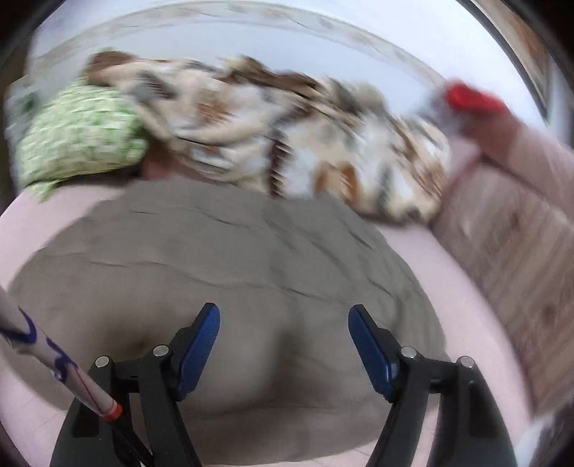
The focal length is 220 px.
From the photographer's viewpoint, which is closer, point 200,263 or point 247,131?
point 200,263

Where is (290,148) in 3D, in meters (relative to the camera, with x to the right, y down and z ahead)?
(0.014, -0.213, 0.447)

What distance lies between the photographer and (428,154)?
0.519 meters

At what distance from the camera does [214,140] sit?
1.308ft

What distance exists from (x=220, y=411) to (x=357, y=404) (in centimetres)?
9.1

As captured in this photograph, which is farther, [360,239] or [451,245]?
[451,245]

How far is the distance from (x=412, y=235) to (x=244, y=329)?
1.897 feet

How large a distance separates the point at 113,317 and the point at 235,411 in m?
0.105

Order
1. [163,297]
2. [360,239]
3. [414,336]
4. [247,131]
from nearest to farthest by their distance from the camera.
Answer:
[163,297] < [414,336] < [360,239] < [247,131]

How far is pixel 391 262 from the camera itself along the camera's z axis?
25.4 centimetres

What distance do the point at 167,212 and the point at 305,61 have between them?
0.657 m

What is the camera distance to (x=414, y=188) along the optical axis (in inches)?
20.37

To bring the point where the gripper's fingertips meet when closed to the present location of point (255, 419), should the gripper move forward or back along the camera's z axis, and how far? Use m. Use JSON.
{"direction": "back", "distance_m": 0.026}

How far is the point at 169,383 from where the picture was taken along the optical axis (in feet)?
0.187

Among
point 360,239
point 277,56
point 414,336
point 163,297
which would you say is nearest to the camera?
point 163,297

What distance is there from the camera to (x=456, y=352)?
0.267 m

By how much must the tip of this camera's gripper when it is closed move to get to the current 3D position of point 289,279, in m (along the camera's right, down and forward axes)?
(0.004, -0.008, 0.062)

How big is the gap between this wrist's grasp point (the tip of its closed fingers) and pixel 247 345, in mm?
39

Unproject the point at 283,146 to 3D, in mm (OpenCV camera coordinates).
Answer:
(-2, -215, 442)

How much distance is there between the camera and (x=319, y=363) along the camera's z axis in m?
0.137

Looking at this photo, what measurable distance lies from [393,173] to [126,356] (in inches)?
23.62

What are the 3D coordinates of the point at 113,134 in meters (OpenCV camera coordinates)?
(-0.330, -0.217, 0.290)

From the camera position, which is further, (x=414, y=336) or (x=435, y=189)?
(x=435, y=189)

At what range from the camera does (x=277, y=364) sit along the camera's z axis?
0.131 metres

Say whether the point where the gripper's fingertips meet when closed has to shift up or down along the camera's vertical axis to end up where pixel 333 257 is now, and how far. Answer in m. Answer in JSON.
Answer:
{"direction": "up", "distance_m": 0.026}

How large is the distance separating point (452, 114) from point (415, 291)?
745 mm

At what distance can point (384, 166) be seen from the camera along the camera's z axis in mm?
478
